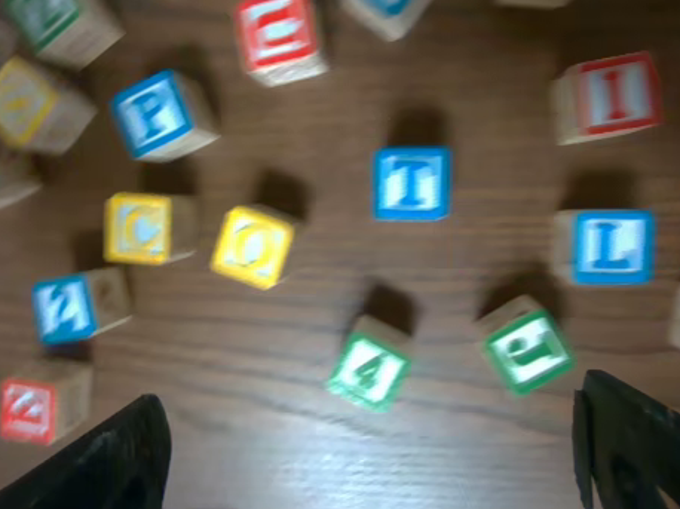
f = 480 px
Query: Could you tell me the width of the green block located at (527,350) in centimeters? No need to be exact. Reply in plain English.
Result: Close to 3 centimeters.
